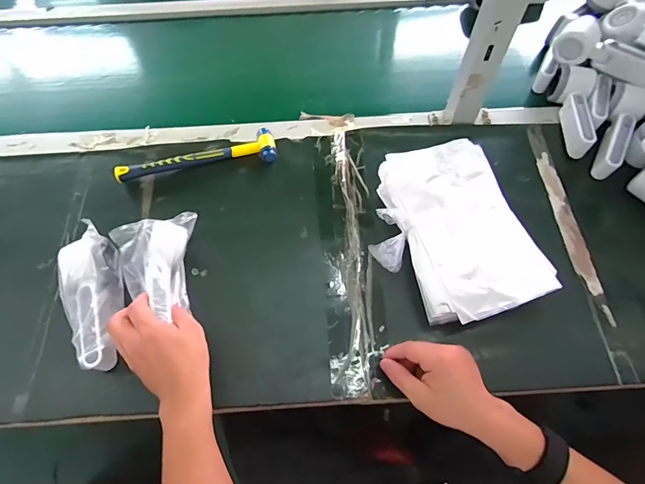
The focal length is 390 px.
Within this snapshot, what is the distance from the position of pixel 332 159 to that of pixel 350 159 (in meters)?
0.030

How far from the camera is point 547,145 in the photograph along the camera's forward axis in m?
0.628

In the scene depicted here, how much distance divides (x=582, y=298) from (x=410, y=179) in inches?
10.94

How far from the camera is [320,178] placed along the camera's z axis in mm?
606

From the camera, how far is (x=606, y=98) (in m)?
0.614

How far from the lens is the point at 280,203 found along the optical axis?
586mm

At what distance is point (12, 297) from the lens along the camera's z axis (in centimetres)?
53.1

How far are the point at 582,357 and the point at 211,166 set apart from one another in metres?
0.588

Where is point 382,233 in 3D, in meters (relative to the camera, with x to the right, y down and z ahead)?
(0.085, -0.012, 0.553)

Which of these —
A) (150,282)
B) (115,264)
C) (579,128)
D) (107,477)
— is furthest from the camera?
(107,477)

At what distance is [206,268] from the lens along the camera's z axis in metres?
0.547

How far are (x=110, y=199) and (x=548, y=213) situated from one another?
2.162 feet

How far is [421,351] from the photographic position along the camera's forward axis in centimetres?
43.0

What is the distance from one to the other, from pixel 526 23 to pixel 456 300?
72.8cm

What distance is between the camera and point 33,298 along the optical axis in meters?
0.533

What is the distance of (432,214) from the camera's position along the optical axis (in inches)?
19.77

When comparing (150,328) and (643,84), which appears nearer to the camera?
(150,328)

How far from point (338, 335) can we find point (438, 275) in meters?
0.147

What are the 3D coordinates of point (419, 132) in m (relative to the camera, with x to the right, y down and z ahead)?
(0.154, -0.172, 0.616)

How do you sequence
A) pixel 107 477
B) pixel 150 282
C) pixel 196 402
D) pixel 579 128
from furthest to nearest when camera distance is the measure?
pixel 107 477, pixel 579 128, pixel 150 282, pixel 196 402

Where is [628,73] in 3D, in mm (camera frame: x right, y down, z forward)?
(473, -259, 602)

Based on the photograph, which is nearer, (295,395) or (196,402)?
(196,402)
